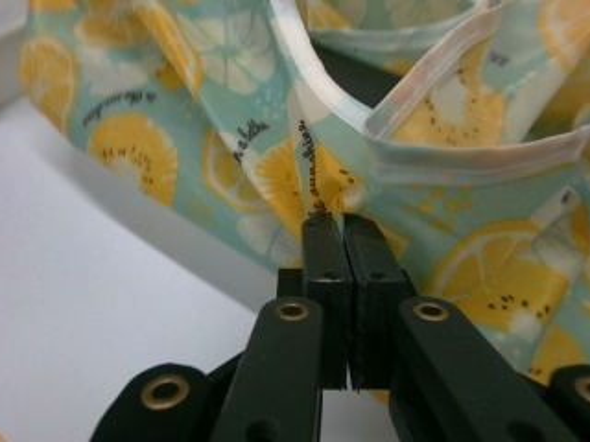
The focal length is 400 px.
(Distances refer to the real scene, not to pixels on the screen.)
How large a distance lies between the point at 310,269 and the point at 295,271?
15mm

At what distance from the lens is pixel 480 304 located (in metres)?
0.105

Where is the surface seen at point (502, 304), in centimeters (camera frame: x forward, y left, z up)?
(10.8, -5.7, -2.3)

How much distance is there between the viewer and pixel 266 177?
0.419 ft

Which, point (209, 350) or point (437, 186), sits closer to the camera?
point (437, 186)

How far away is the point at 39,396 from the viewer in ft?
0.467

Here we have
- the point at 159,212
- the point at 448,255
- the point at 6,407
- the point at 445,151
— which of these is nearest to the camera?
the point at 445,151

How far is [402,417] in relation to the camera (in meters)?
0.070

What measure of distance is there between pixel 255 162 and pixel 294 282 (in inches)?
2.04

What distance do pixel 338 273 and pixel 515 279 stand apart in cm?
7.2

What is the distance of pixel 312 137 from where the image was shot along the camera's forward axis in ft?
0.358

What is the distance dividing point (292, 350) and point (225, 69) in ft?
0.354

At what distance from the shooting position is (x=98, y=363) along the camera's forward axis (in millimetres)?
148

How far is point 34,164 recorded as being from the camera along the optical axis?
8.35 inches

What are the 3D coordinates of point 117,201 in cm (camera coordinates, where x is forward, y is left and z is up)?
(19.4, 8.6, 0.9)

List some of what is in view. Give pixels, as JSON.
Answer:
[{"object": "lemon-print fabric bag", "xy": [502, 183]}]

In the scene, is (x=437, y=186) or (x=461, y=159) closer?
(x=461, y=159)

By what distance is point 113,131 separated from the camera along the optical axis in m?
0.166
